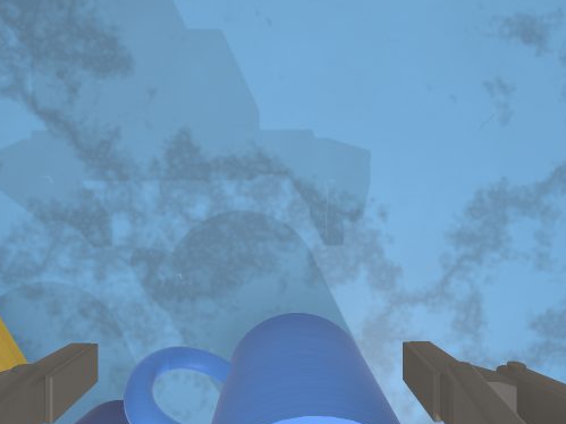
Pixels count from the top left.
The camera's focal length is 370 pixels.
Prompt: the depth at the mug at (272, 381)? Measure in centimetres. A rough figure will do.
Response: 13 cm

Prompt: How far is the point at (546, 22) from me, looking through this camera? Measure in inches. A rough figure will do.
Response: 8 in

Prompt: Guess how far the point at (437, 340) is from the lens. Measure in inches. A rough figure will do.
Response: 8 in

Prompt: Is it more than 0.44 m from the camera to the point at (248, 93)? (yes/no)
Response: no

